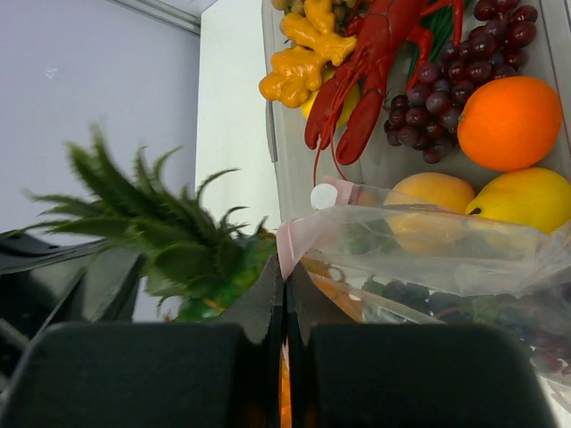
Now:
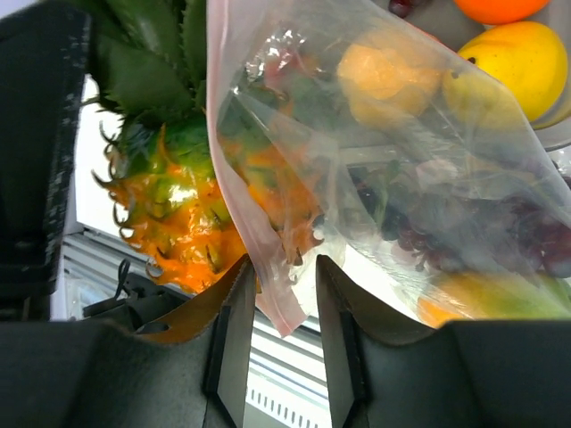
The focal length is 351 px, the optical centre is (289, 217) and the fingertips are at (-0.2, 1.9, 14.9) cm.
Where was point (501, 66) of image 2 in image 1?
[506, 212]
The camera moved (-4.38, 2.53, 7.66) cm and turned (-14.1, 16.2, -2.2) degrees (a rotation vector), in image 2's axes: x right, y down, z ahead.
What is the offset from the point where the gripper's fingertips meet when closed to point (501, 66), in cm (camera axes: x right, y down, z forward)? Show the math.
Match in image 1: (506, 212)
Lens distortion: small
With the camera's turn undone = (506, 212) rotated by (14.1, -16.2, 2.2) degrees = (392, 135)
Shift in x = 392 - 501 = -109 px
Pixels from centre = 392 - 289 = 103 px
Depth = (focal length × move right - pixels from centre × move ahead) / shift = (351 × (-4.38) - 103 × 7.66) / (-109) = (-1537.38 - 788.98) / (-109) = -2326.36 / (-109) = 21.3 cm
Right of the camera ≈ 13.1 cm
Down from the camera ≈ -9.4 cm
From the fingertips = (right, down, depth) - fingertips = (13.1, -9.4, 21.3) - (-0.2, 1.9, 14.9) = (13.3, -11.3, 6.4) cm
Between the fingers? no
